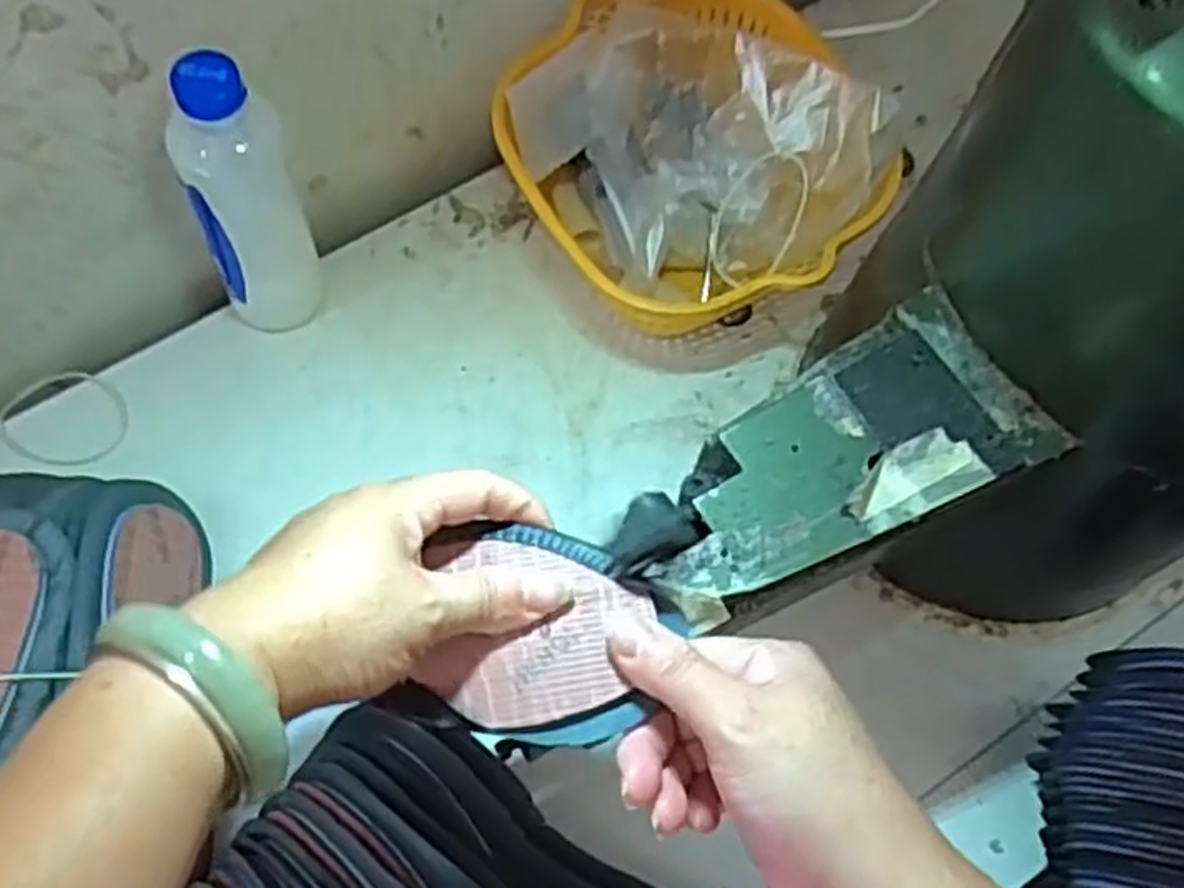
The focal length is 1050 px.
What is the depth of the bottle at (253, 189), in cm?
55.1
